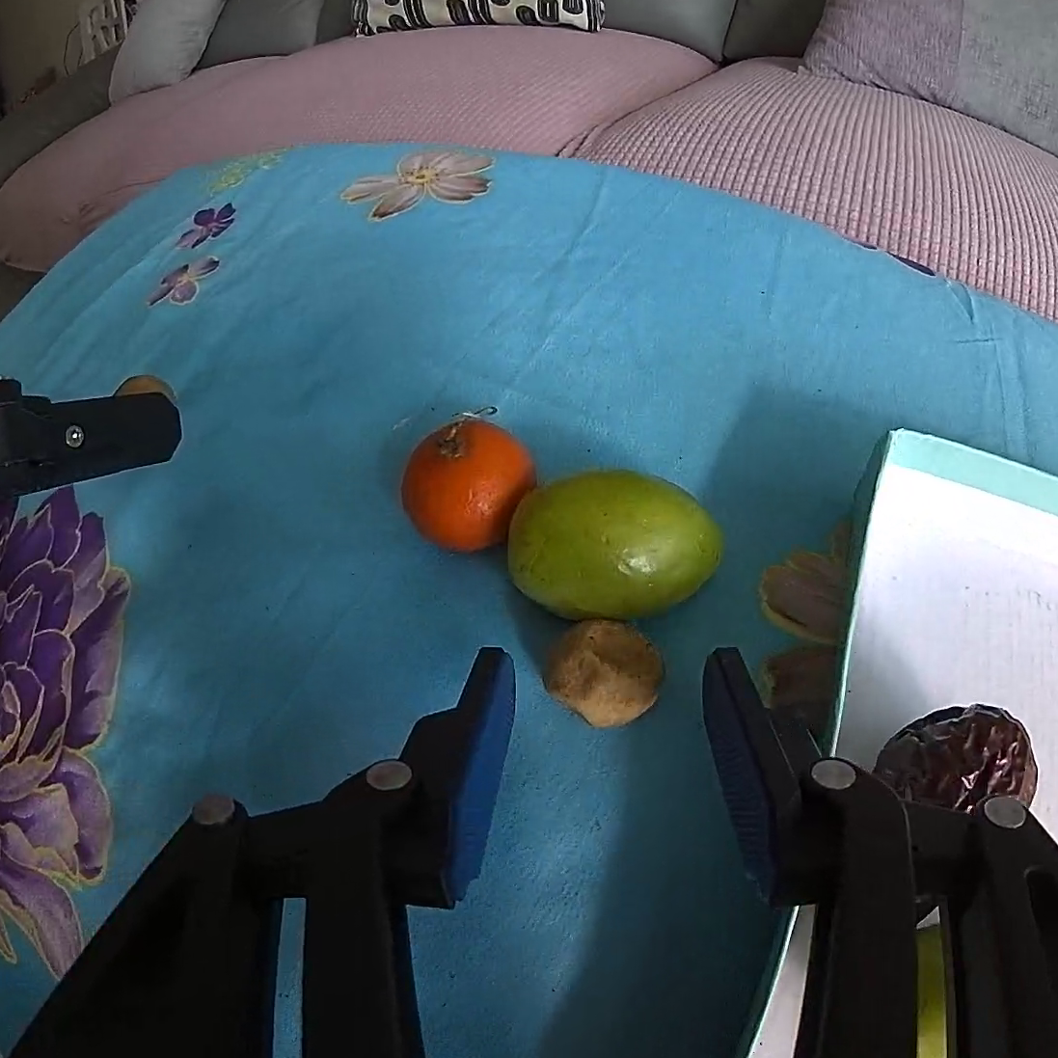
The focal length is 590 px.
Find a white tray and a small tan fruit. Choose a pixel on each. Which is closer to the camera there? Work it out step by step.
White tray: pixel (1039, 582), depth ~ 14.9 cm
Small tan fruit: pixel (603, 673), depth ~ 12.1 cm
Compare the depths: 12.1 < 14.9
Answer: small tan fruit
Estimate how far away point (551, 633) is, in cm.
14.5
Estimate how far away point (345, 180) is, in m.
0.286
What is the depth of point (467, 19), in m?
0.562
